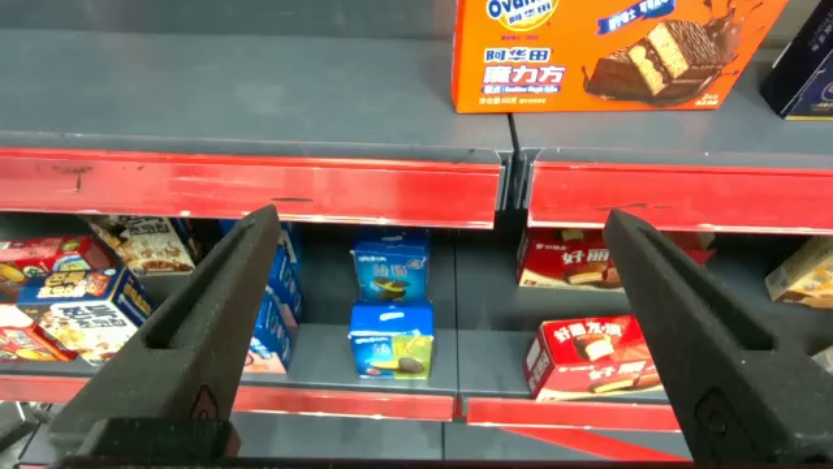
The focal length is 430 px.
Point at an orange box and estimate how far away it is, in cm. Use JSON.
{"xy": [601, 55], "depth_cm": 25.7}
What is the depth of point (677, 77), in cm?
26.9
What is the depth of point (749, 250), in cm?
74.2
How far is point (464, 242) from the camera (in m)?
0.735
